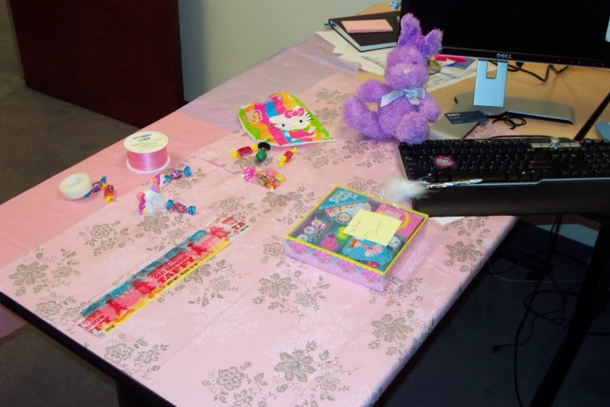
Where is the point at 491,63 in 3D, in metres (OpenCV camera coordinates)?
(0.52, -0.39, 1.64)

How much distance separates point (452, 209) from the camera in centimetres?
108

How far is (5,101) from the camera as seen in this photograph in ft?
9.59

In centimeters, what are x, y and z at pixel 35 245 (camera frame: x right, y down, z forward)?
(-45, 7, 98)

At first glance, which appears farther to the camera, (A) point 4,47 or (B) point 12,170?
(A) point 4,47

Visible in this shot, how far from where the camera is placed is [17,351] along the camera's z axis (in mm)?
1756

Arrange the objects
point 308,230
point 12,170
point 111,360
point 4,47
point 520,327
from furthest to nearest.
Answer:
point 4,47 → point 12,170 → point 520,327 → point 308,230 → point 111,360

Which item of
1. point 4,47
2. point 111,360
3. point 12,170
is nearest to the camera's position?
point 111,360

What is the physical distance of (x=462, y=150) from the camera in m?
1.19

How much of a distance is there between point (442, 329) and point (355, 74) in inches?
33.6

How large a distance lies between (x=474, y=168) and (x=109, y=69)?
2042 mm

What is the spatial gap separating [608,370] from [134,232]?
1.48 meters

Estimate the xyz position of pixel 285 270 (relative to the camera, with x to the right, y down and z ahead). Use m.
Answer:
(-0.03, 0.11, 0.95)

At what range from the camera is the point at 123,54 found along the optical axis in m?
2.58

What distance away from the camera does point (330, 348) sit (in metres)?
0.83

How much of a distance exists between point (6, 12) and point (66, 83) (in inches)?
55.4

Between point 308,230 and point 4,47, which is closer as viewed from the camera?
point 308,230

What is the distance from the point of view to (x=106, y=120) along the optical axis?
2.81m

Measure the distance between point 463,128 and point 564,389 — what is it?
888mm

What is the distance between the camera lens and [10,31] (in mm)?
3582

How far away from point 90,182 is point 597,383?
151 centimetres

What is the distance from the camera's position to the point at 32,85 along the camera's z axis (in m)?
3.04
